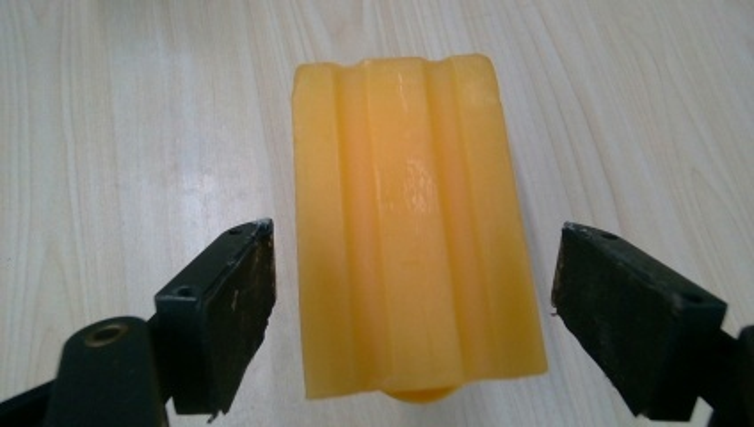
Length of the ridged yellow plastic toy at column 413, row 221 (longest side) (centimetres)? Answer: 12.0
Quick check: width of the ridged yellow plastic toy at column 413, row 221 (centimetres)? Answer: 7.0
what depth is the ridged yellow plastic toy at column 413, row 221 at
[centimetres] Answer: 11.9
